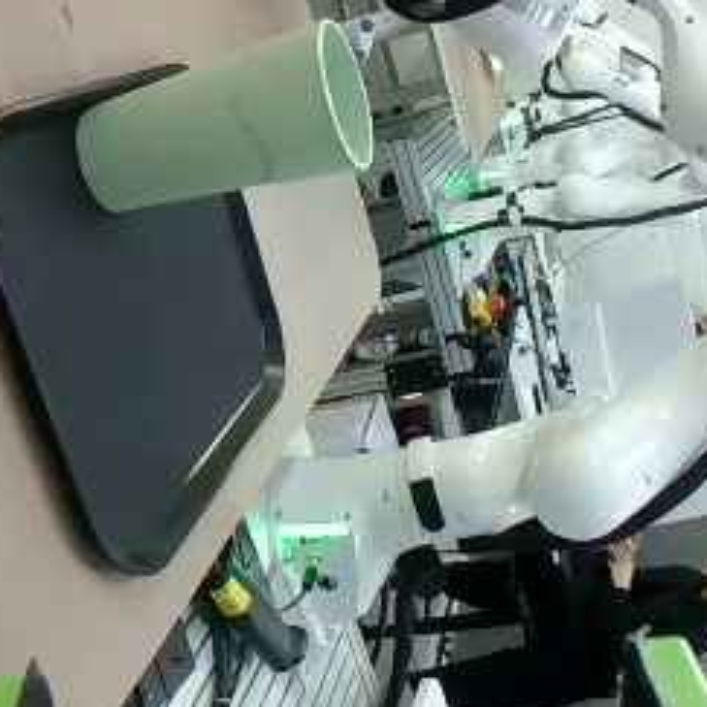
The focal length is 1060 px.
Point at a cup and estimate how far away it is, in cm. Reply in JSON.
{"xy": [266, 114], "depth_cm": 55.2}
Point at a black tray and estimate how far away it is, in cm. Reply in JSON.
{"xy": [141, 324], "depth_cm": 63.3}
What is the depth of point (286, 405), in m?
0.84
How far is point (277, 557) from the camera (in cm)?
108.9
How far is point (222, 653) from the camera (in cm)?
94.7
